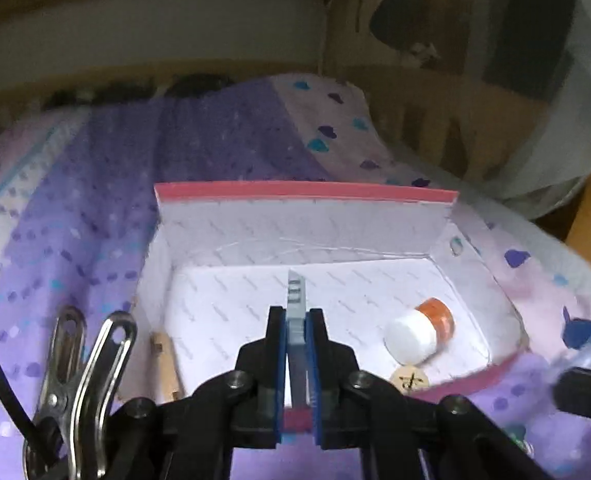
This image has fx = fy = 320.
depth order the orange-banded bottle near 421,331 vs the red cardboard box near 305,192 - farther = red cardboard box
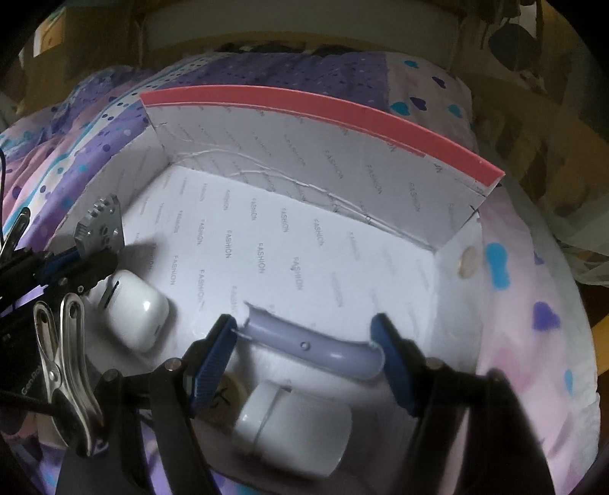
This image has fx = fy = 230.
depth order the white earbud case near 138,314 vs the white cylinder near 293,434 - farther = white earbud case
